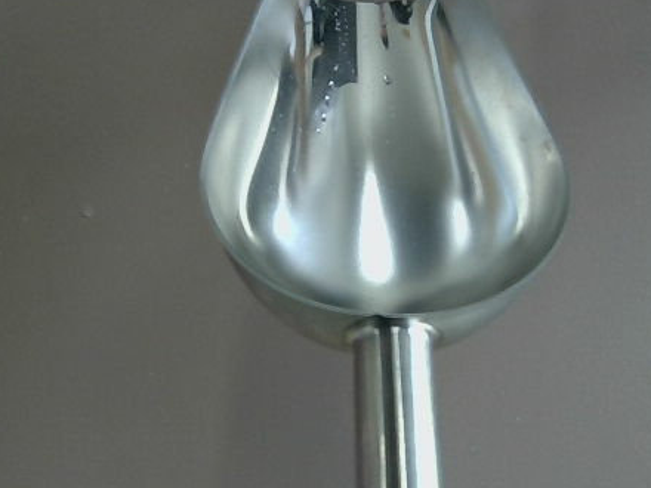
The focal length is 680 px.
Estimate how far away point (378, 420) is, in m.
0.115
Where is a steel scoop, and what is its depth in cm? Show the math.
Pixel: (383, 175)
Edge pixels: (273, 309), (565, 183)
Size in the image = √((565 - 273)² + (309 - 183)²) = 318 px
Actual size ≈ 6.9 cm
Depth = focal length × actual size / size in the image = 680 × 6.9 / 318 = 14.8 cm
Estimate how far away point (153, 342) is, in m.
0.375
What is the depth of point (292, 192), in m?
0.145
